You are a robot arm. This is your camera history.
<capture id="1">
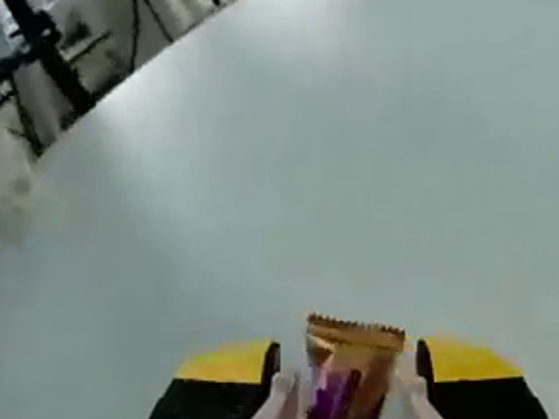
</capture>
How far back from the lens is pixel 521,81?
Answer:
227mm from the camera.
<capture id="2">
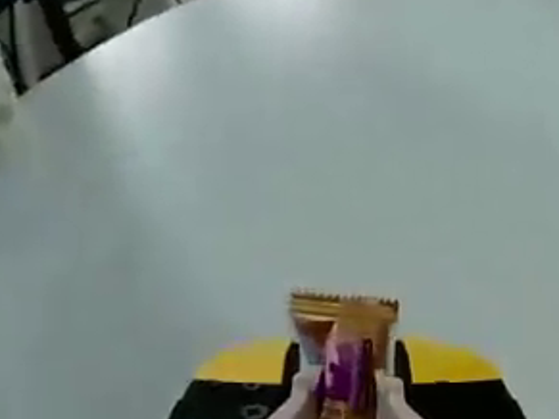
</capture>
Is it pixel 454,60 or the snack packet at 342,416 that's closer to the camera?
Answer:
That would be the snack packet at 342,416.
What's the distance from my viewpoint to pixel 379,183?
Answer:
Maybe 204mm.
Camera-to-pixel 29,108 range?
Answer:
Its depth is about 345mm.
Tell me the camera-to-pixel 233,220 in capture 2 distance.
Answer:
Somewhere near 208mm.
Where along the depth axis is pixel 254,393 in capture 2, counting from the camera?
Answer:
It's about 82mm away.
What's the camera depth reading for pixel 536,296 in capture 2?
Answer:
Depth: 146mm.
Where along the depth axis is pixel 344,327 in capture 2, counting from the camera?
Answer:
Its depth is about 134mm.
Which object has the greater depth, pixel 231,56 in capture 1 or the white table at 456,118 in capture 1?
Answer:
Pixel 231,56 in capture 1 is further away.
